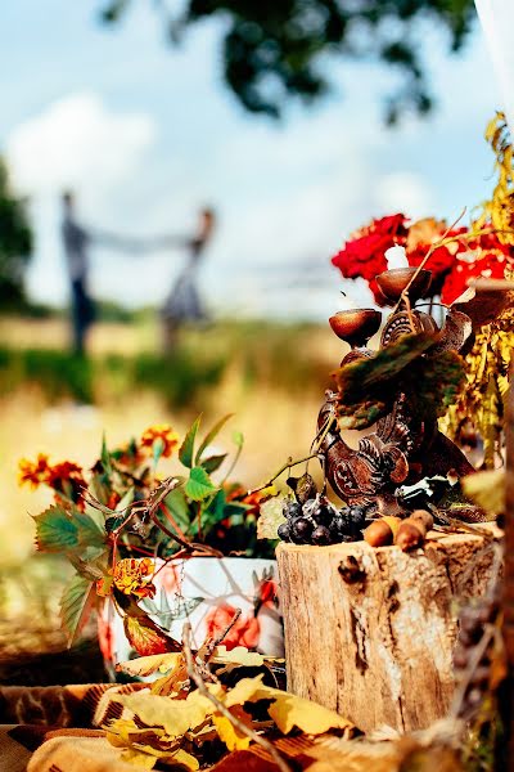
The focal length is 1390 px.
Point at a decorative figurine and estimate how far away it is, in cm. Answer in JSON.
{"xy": [402, 425], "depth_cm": 92.0}
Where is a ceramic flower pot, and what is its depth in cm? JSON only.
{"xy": [206, 606], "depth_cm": 102.0}
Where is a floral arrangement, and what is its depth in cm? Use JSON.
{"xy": [140, 521], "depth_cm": 100.1}
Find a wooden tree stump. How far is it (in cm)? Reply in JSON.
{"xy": [379, 625], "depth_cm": 85.7}
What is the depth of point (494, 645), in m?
0.735
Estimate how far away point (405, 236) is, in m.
1.137
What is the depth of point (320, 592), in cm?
88.2
